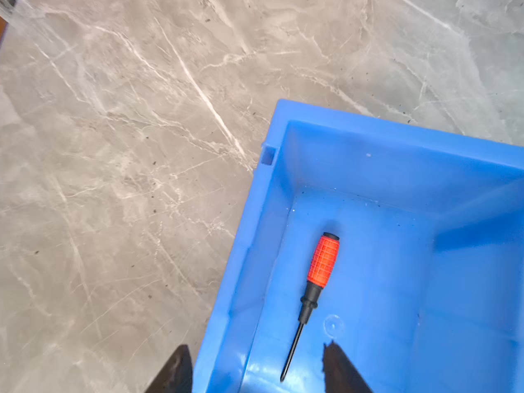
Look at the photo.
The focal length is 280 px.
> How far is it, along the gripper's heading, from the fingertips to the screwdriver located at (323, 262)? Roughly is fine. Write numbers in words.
One hundred twenty-four millimetres
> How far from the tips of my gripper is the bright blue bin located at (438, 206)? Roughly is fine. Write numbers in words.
One hundred eighty-seven millimetres
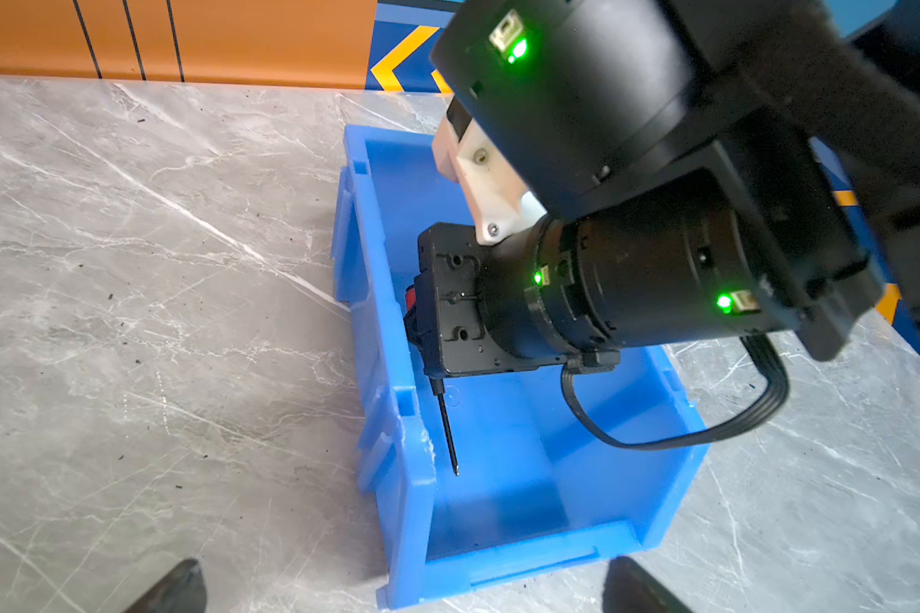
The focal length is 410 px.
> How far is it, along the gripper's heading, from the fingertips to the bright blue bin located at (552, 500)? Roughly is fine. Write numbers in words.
One hundred forty-six millimetres
